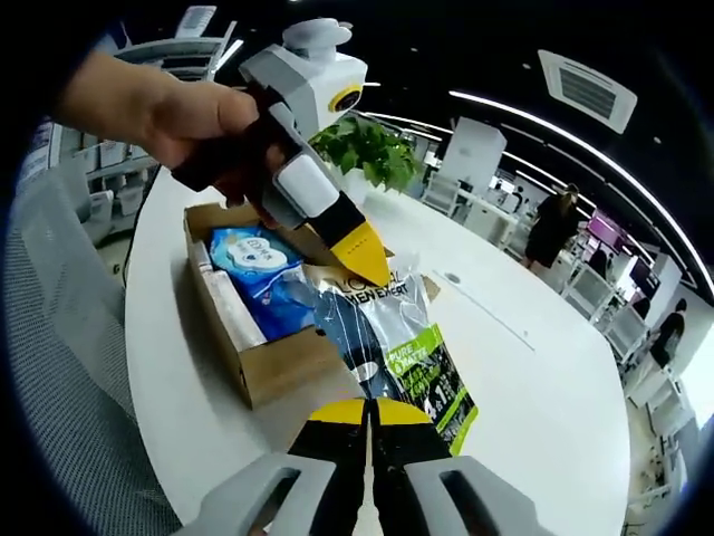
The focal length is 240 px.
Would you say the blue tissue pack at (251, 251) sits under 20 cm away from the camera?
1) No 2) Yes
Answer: 1)
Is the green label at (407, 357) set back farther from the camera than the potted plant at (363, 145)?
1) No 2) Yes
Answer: 1)
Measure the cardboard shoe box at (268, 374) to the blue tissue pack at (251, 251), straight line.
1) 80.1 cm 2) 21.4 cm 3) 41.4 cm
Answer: 2)
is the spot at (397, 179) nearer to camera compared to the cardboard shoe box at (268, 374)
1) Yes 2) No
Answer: 2)
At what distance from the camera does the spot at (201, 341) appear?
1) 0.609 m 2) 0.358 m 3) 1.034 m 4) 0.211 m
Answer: 4)
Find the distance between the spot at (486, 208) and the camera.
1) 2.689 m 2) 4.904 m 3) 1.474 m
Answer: 1)
